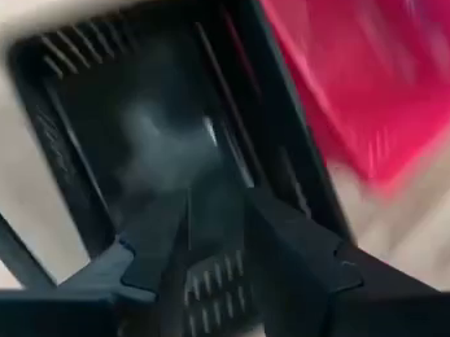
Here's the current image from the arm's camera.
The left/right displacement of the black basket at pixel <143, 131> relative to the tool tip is 3 centimeters to the left.
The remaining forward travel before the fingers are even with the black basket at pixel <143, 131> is 12 centimeters.
